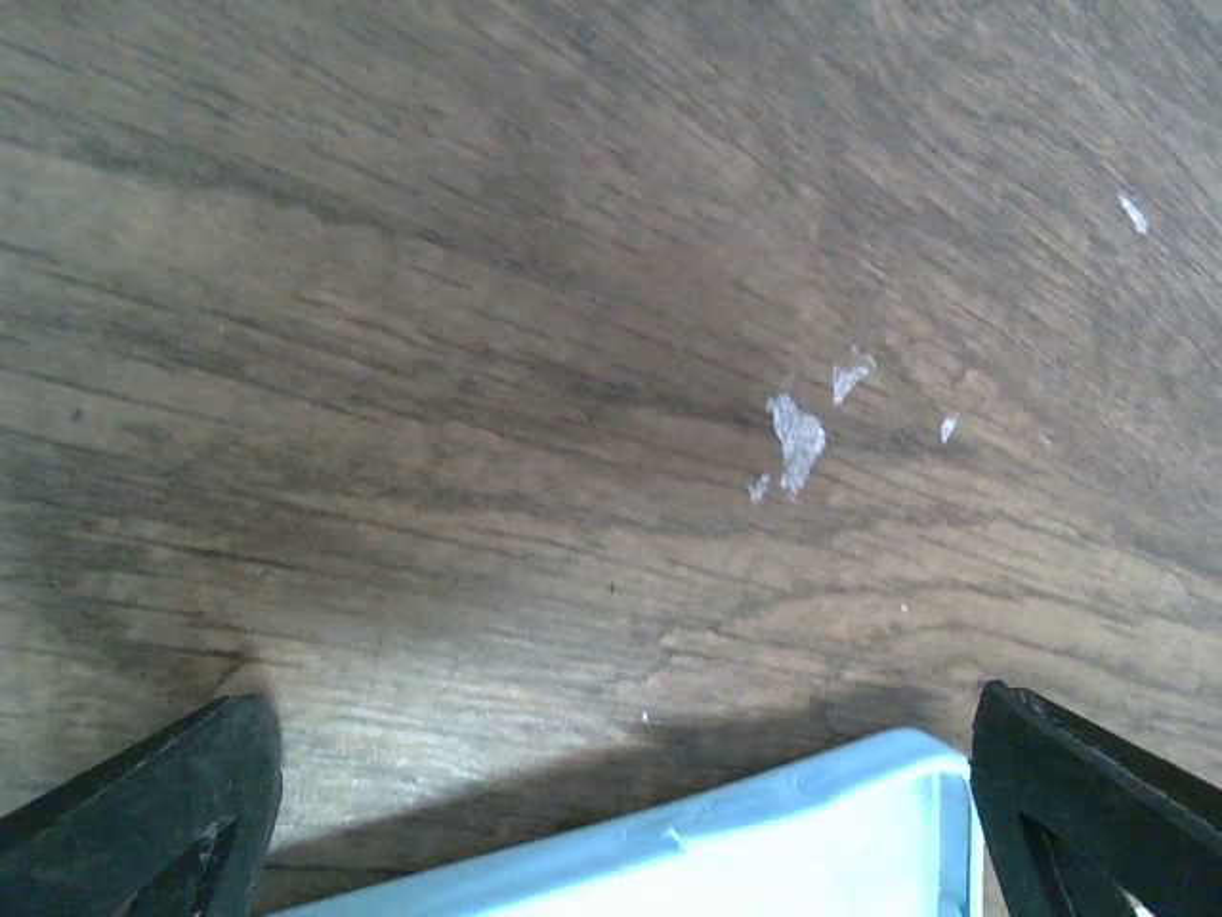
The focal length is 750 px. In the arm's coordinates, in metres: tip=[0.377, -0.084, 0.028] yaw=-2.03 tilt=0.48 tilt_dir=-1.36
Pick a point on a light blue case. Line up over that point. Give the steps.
Light blue case: at (863, 830)
Where the gripper would land: (572, 676)
Error right in the picture ≈ 0.054 m
Error up in the picture ≈ -0.038 m
Picture right, in the arm's axes = (cos(yaw), sin(yaw)) = (cos(-2.03), sin(-2.03)) = (-0.443, -0.896)
Picture up, in the arm's axes = (-sin(yaw), cos(yaw)) = (0.896, -0.443)
Move = error right × picture right + error up × picture up = 0.054 × (-0.443, -0.896) + (-0.038) × (0.896, -0.443) = (-0.058, -0.032) m
Target = tip + move = (0.377, -0.084) + (-0.058, -0.032) = (0.319, -0.116) m
Length of the move = √((-0.058)² + (-0.032)²) = 0.066 m
Lined up already (within 0.02 m)? 0.066 ≥ 0.02, so no
